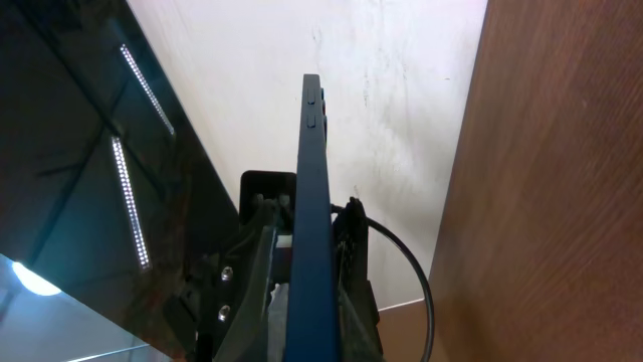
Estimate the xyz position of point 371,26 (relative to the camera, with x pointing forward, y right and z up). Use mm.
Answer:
(373, 61, 176)

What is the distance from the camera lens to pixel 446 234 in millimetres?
667

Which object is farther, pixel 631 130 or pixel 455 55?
pixel 455 55

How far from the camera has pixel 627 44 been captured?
233 mm

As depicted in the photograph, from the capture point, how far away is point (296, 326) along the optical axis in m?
0.07

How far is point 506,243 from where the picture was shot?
1.469 feet

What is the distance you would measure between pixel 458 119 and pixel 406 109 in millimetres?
92

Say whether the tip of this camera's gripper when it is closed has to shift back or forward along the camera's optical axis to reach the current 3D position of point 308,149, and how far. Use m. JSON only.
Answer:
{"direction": "forward", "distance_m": 0.021}

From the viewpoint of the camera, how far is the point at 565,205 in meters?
0.32

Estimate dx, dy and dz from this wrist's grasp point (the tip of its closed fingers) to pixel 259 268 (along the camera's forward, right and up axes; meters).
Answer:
(0.040, -0.024, -0.002)

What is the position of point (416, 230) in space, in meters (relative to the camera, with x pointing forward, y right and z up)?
(0.698, 0.210, -0.109)

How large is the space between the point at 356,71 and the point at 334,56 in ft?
0.12

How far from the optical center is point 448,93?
0.46 m

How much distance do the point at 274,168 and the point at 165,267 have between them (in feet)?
4.91

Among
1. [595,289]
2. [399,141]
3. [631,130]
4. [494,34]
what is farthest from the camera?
[399,141]

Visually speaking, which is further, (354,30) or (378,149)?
(378,149)

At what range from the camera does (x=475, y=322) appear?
24.25 inches

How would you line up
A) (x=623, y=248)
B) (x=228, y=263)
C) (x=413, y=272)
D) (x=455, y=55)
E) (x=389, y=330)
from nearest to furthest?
1. (x=228, y=263)
2. (x=623, y=248)
3. (x=455, y=55)
4. (x=413, y=272)
5. (x=389, y=330)

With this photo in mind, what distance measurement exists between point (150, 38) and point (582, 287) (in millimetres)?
514

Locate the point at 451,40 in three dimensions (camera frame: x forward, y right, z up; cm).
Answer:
(40.2, 16.5, 17.2)

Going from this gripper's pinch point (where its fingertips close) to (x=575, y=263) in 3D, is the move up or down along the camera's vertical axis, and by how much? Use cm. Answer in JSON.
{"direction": "down", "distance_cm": 5.0}

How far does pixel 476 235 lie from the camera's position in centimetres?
53.3

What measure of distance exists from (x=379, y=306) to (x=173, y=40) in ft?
2.81

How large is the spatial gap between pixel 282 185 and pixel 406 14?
263 mm

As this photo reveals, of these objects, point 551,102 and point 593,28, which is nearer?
point 593,28

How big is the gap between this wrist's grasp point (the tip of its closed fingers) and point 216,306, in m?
0.10

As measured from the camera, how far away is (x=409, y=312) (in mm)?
932
